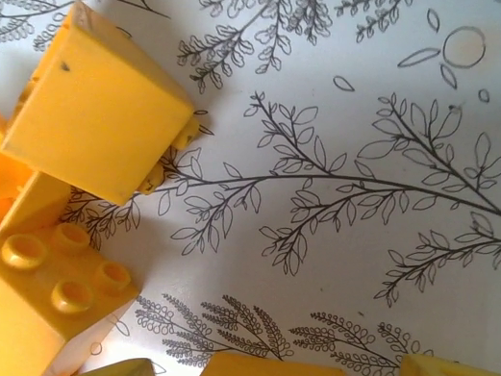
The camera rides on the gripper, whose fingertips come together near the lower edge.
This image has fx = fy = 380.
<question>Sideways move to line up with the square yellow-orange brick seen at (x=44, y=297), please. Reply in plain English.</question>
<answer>It comes to 5.4 centimetres to the left.</answer>
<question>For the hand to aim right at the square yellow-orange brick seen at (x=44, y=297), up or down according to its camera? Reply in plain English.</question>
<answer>Up from the camera's view.</answer>
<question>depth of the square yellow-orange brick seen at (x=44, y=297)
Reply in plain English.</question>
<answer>The depth is 8.7 centimetres.</answer>
